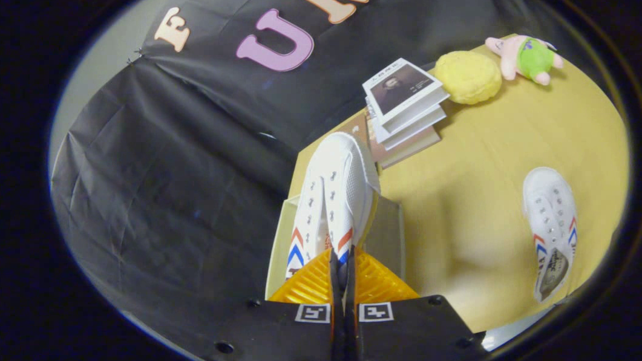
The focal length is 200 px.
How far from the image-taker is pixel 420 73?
1.196 ft

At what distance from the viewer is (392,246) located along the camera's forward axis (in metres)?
0.316

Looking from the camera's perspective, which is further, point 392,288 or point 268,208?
point 268,208

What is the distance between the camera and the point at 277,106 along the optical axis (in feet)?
2.966

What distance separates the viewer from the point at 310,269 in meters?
0.112

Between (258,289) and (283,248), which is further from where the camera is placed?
(258,289)

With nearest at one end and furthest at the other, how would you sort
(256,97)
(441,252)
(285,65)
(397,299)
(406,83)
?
(397,299) → (441,252) → (406,83) → (285,65) → (256,97)

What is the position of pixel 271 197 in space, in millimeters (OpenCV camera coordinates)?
(-252, 99, 982)

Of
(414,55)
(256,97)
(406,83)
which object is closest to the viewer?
(406,83)

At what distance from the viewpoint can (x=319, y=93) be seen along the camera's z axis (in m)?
0.813

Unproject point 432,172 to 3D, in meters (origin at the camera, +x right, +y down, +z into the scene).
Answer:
(0.232, -0.018, 0.367)

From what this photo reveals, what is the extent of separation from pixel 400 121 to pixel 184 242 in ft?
3.045

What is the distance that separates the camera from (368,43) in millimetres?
552

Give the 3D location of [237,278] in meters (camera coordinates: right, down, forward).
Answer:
(-0.392, 0.507, 0.742)

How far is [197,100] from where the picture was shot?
32.05 inches

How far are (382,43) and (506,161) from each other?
63.3cm

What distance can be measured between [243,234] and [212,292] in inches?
14.44

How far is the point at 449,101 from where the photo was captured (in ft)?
1.280

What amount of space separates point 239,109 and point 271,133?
0.237 meters

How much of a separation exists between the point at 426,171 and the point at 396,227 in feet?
0.500

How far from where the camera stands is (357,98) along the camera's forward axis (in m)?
0.805

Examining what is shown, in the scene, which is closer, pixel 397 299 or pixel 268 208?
pixel 397 299

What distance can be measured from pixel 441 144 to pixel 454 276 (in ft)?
1.032
